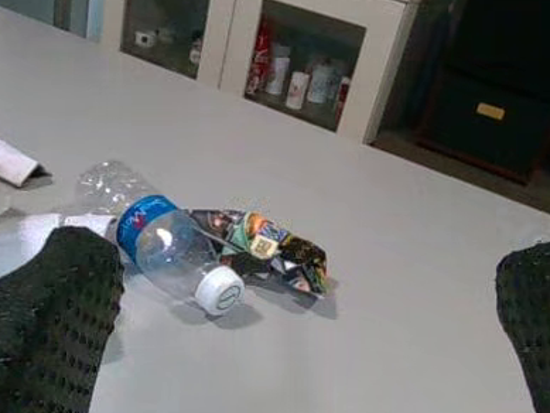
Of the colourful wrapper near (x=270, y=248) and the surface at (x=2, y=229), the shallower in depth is the surface at (x=2, y=229).
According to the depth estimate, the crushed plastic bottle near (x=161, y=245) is 14 inches from the camera.
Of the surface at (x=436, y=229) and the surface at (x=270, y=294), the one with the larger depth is the surface at (x=436, y=229).
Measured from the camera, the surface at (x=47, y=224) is 14 inches away.
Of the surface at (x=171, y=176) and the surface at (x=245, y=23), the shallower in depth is the surface at (x=171, y=176).
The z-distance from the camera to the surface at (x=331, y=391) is 13 inches.
